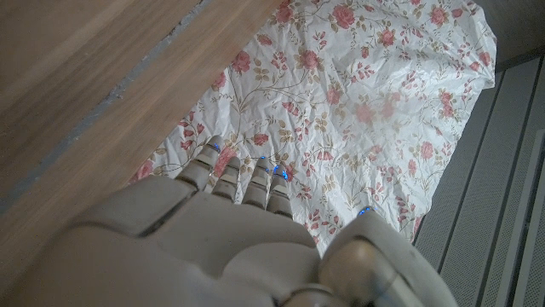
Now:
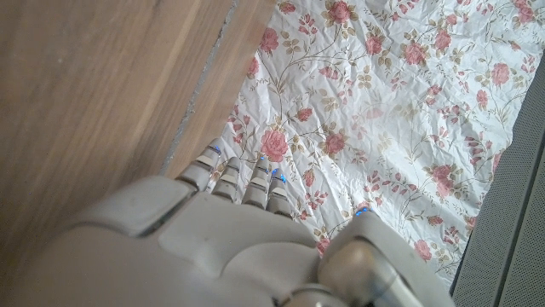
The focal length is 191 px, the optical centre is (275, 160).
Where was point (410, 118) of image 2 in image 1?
[355, 168]
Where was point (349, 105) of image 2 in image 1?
[303, 142]
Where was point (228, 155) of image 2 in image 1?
[170, 160]
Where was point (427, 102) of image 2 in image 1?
[370, 158]
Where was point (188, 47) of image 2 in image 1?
[119, 27]
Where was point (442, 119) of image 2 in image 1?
[379, 176]
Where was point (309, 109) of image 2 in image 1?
[266, 135]
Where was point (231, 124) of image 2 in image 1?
[182, 128]
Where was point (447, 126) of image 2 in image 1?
[383, 183]
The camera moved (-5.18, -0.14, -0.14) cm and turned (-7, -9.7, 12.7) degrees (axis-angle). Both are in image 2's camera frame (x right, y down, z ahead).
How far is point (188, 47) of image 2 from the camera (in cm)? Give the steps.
Same point in image 1: (119, 27)
Lens distortion: small, but non-square pixels can throw off triangulation
Estimated depth ~ 18.9 cm
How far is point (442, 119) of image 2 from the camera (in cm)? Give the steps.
Same point in image 1: (379, 176)
Lens distortion: small
With the camera's turn undone = (379, 176) rotated by (7, 9.7, -12.7) degrees = (425, 123)
Shift in x = 425 - 442 = -17 px
Pixels from centre = 425 - 275 = 150 px
Depth = (focal length * move right - pixels from centre * move ahead) / shift = (191 * (-5.18) - 150 * (-0.14)) / (-17) = (-989.38 - (-21)) / (-17) = -968.38 / (-17) = 57.0 cm
